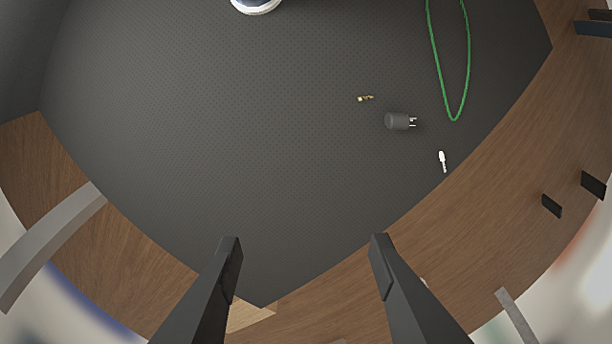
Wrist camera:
Am I closer to the spot at pixel [244, 200] or to the plug at [442, 160]?
Answer: the spot at pixel [244, 200]
Tell me how to nudge the arm so it's aiming right at the plug at [398, 120]. (in cm)
Answer: right by 15.7 cm; up by 1.8 cm
How much lateral travel brings the tool tip in line with the spot at pixel [366, 204], in cm?
Answer: right by 13.1 cm
Which way must you shift to be aligned with the spot at pixel [394, 139]: left or right?
Answer: right
